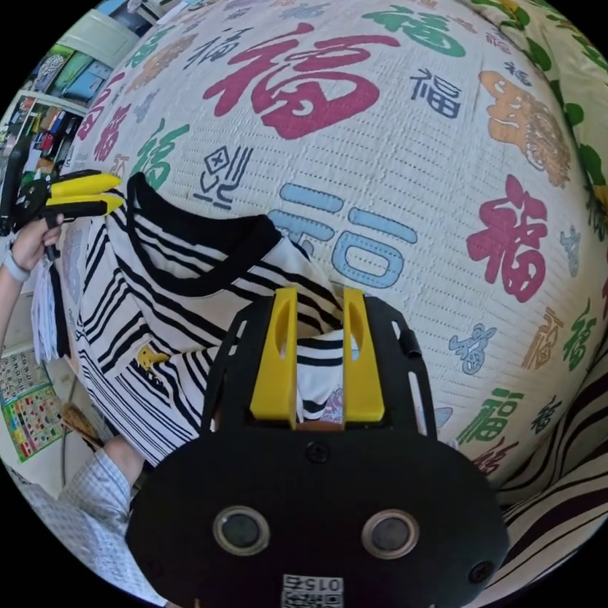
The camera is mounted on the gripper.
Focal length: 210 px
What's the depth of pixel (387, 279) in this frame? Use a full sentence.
Seen from the camera, pixel (387, 279) lies at a depth of 19 centimeters.

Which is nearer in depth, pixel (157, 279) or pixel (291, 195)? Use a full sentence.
Of the two, pixel (157, 279) and pixel (291, 195), the one nearest the camera is pixel (291, 195).

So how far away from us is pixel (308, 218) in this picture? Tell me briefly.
Pixel (308, 218) has a depth from the camera of 19 centimeters.

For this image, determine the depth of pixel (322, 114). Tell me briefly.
The distance from the camera to pixel (322, 114) is 17 centimeters.

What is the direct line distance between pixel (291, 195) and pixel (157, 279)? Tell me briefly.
The distance from pixel (291, 195) to pixel (157, 279) is 21 centimeters.

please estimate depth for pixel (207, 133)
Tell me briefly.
The camera depth at pixel (207, 133) is 20 centimeters.

